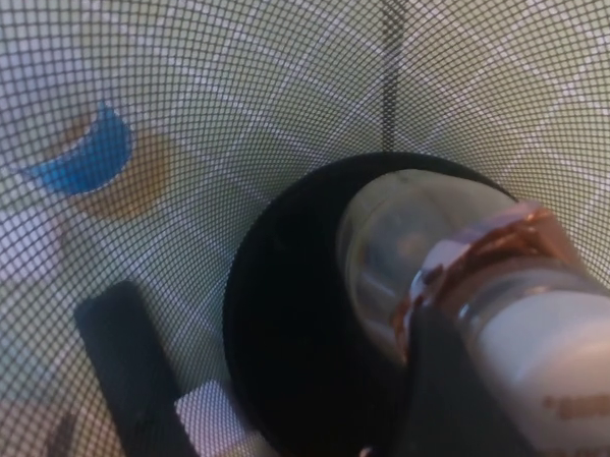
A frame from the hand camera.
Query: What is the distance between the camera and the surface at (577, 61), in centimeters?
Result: 39 cm
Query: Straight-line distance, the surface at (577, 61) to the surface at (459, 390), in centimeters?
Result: 36 cm
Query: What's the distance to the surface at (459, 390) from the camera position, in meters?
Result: 0.08 m
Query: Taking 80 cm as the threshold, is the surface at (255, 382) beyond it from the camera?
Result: no
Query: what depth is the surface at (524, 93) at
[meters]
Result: 0.39 m
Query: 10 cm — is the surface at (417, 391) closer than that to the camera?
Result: yes
